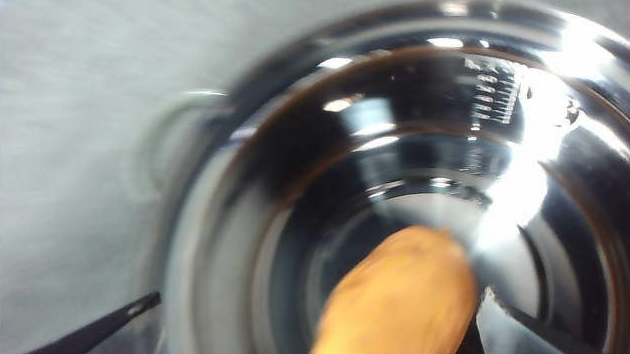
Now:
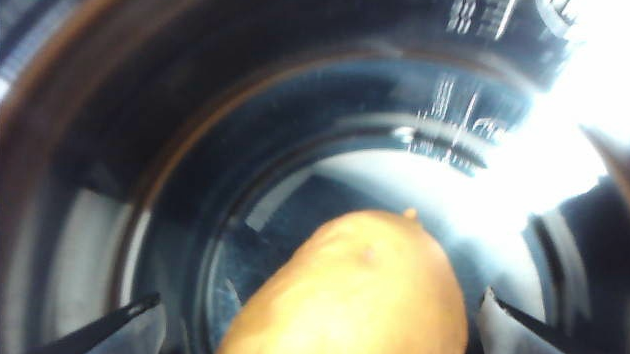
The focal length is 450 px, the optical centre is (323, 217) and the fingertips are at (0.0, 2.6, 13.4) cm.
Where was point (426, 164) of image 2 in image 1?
[456, 201]
